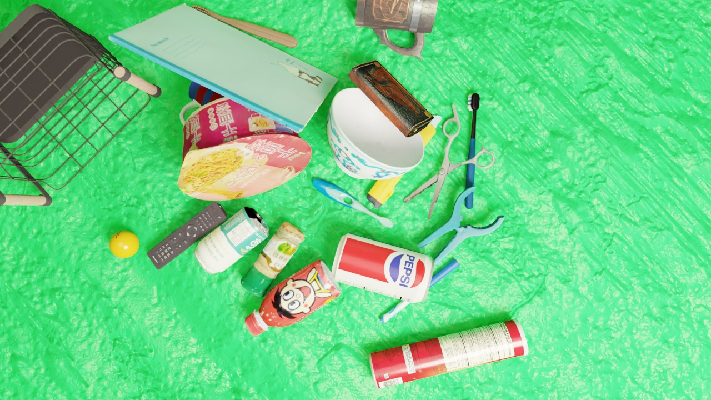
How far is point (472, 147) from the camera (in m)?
0.732
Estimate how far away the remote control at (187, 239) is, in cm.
74.1
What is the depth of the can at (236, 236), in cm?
73.1
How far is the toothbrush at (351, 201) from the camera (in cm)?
74.6
